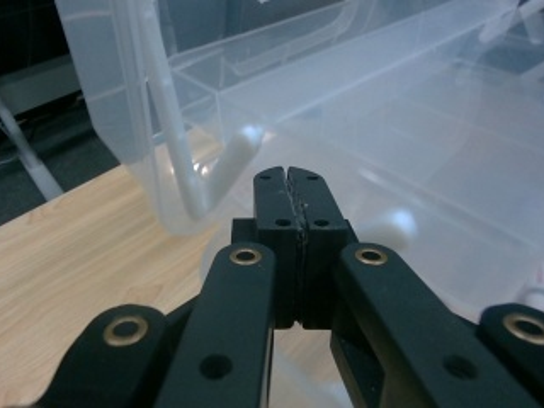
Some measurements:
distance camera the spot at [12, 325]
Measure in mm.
280
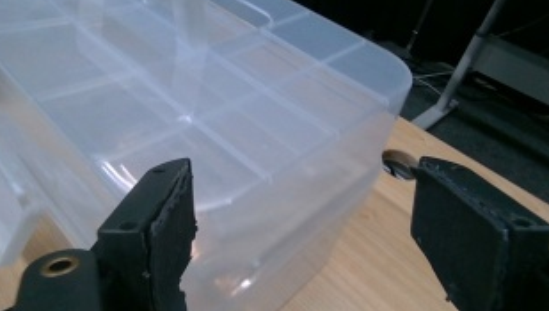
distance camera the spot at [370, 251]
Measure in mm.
344
